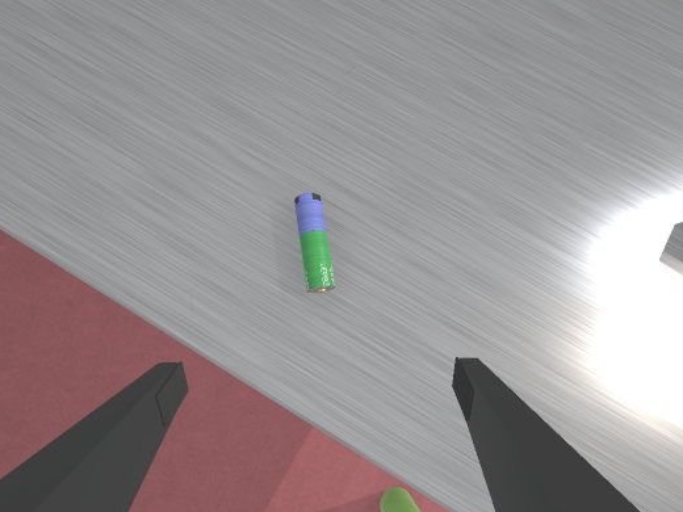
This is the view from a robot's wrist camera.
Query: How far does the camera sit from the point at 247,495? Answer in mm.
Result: approx. 939 mm
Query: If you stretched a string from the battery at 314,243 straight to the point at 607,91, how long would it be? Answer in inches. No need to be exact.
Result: approx. 9 in
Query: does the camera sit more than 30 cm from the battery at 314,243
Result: nope
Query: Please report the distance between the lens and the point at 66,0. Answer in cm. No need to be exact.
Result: approx. 24 cm
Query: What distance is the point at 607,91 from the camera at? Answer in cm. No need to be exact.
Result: approx. 23 cm
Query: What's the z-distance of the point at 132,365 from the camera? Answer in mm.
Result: approx. 1031 mm
